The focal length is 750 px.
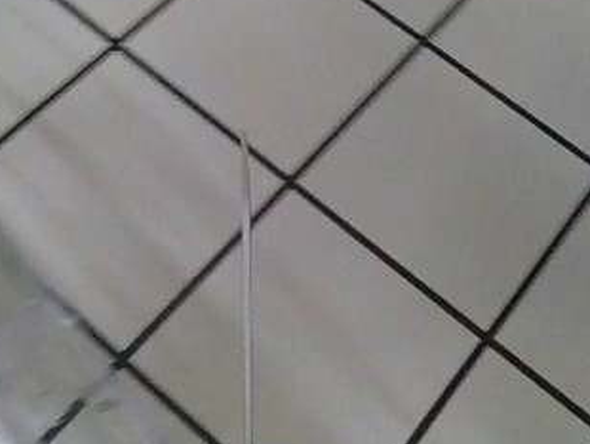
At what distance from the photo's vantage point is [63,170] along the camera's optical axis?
0.973 ft

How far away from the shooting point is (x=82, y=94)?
0.312 meters

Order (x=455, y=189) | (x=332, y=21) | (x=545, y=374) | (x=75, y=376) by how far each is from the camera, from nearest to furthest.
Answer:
(x=75, y=376), (x=545, y=374), (x=455, y=189), (x=332, y=21)

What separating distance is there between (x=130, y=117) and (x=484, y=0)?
180mm

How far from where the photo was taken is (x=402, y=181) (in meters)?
0.321

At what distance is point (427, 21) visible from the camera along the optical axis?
0.358 meters

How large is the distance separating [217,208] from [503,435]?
0.138m

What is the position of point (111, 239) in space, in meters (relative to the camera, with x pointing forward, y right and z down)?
(0.289, -0.072, 0.007)

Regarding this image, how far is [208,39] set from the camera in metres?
0.334

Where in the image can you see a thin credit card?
[248, 302]

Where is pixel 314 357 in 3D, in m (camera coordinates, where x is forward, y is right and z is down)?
(0.284, 0.007, 0.051)

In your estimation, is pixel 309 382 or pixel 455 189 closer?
pixel 309 382

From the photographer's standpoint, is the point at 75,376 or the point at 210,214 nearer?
the point at 75,376

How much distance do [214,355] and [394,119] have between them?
131mm

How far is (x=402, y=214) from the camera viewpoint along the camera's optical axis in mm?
315

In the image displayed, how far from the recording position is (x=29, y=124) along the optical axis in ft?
0.991

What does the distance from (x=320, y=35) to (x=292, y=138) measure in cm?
5.7

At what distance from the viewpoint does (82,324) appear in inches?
10.76
